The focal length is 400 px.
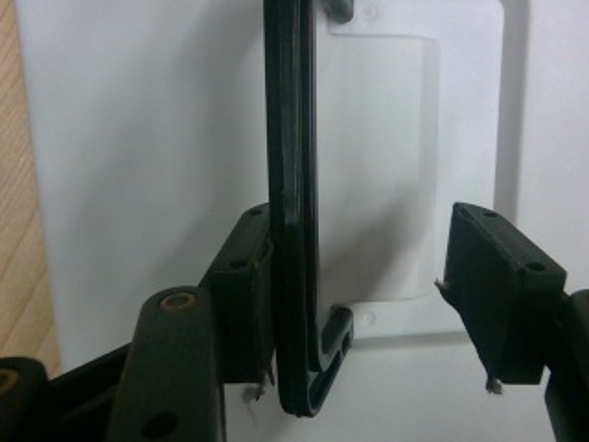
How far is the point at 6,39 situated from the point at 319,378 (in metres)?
0.14

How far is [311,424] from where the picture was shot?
0.454 feet

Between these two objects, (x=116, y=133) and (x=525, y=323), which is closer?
(x=525, y=323)

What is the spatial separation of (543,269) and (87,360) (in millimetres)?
121

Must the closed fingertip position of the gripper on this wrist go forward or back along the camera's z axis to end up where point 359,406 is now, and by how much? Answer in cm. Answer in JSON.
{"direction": "forward", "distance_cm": 2.5}

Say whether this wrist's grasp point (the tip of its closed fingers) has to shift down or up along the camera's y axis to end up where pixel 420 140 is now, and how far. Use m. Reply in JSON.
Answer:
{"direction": "up", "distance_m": 0.033}

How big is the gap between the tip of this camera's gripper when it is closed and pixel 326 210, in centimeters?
2.2

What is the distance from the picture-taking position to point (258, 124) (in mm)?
124

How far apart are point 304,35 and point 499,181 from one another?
0.09 meters

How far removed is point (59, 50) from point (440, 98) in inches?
4.47

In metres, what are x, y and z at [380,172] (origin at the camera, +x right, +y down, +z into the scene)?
(0.028, -0.016, 0.126)

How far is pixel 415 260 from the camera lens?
0.13m

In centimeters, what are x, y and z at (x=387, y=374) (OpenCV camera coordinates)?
(3.2, 5.3, 13.6)

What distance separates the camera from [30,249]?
15.0 cm

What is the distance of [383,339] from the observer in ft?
0.44

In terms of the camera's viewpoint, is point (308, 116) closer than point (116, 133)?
Yes

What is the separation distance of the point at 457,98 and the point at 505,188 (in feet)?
0.11

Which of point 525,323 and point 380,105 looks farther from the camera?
point 380,105

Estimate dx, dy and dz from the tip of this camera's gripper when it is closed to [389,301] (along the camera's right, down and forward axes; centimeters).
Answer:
(1.2, 2.0, 2.1)

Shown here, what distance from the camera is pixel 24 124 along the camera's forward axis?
5.63 inches

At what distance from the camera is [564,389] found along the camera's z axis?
0.206 ft

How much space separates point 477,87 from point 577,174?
0.04m

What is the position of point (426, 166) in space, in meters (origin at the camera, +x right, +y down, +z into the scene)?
(0.043, -0.018, 0.126)

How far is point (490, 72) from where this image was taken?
0.12 metres

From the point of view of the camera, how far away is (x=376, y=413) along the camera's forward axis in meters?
0.14
